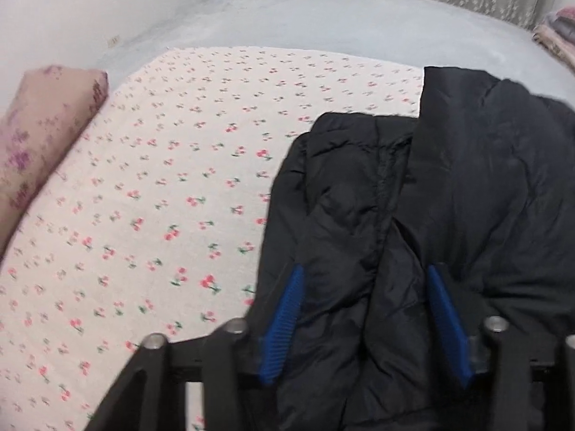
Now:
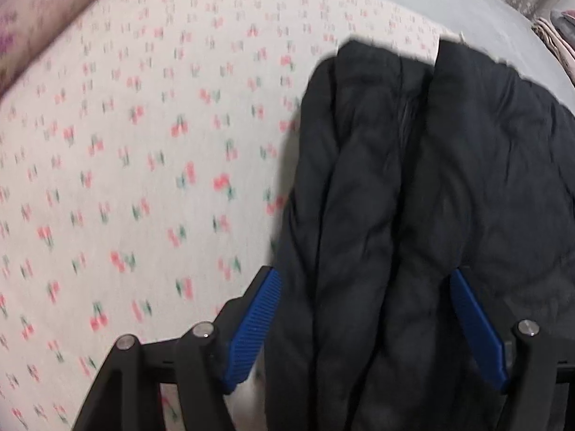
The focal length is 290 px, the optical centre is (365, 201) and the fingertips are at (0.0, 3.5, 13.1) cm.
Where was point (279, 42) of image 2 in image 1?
[258, 134]
